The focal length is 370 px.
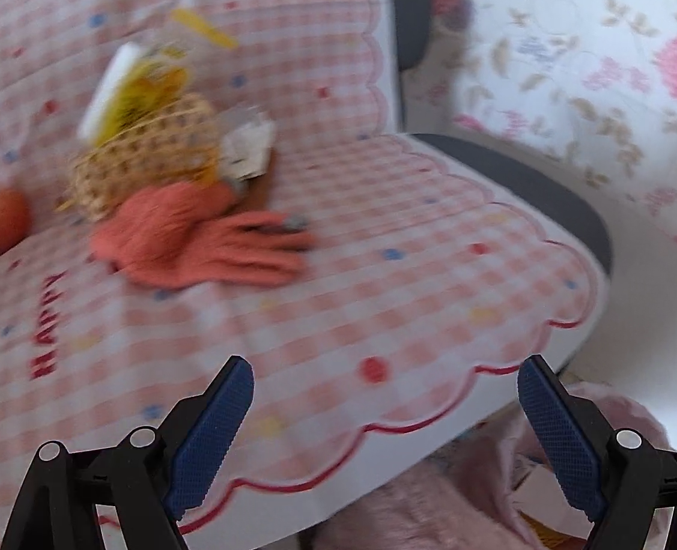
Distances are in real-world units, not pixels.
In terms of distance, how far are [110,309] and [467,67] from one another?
2.355ft

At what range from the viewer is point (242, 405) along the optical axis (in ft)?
0.352

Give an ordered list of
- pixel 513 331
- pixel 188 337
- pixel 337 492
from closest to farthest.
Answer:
1. pixel 337 492
2. pixel 188 337
3. pixel 513 331

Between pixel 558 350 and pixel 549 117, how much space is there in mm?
502

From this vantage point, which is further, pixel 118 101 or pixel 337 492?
pixel 118 101

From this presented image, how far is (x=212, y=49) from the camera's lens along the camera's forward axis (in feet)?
1.107

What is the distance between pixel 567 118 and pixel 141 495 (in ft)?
2.301

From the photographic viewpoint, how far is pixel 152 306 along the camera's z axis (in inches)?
8.65

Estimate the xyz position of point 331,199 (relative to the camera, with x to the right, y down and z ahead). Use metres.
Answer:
(-0.007, -0.070, 0.343)

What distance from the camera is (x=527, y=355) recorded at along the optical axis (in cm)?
22.1

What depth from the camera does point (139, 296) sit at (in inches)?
8.72

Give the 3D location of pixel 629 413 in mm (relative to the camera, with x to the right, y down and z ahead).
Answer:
(382, 194, 358)

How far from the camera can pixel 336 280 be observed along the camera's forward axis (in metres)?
0.250

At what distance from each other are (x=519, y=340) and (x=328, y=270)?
13.9cm

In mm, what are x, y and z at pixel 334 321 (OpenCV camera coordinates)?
(-3, 28, 222)

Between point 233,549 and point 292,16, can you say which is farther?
point 292,16

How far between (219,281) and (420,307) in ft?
0.432

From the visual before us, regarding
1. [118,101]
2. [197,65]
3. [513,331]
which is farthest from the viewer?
[197,65]

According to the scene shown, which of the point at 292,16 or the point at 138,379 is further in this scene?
the point at 292,16

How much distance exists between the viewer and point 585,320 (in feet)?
0.826

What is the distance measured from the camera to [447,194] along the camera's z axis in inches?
13.98

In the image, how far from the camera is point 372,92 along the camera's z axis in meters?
0.461

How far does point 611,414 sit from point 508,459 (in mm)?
195
